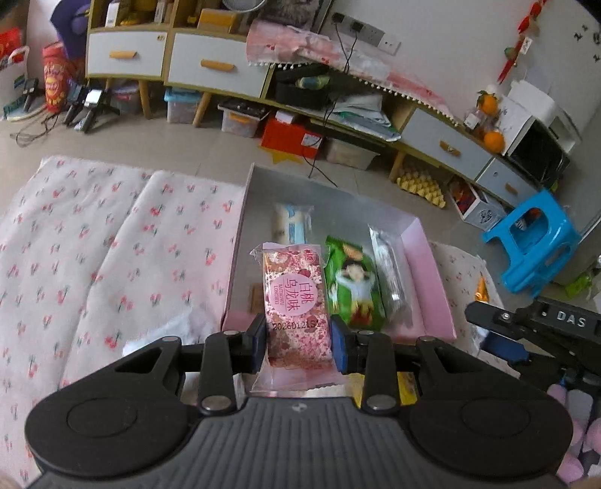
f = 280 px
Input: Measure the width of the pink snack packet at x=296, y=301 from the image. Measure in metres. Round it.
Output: 0.03 metres.
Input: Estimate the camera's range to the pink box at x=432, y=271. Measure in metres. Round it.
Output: 0.33 metres.
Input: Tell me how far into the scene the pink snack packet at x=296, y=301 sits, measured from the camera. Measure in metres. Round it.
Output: 0.15 metres.
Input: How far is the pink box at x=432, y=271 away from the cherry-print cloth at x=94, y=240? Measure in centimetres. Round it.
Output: 39 centimetres.
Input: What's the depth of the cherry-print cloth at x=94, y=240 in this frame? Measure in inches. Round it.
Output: 9 inches.
